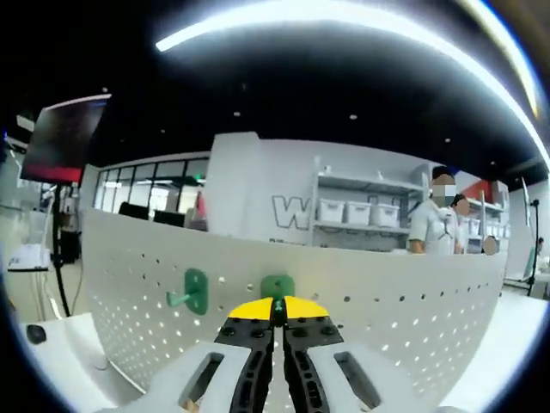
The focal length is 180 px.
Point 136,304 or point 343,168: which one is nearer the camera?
Point 136,304, it seems.
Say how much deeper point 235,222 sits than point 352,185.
0.37 meters, approximately.
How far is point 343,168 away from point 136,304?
2.86 meters or so.
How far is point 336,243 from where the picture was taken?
It's roughly 2.42 meters from the lens.
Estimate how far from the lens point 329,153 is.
Estimated at 2.70 meters.
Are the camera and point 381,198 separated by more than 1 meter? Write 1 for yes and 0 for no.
1
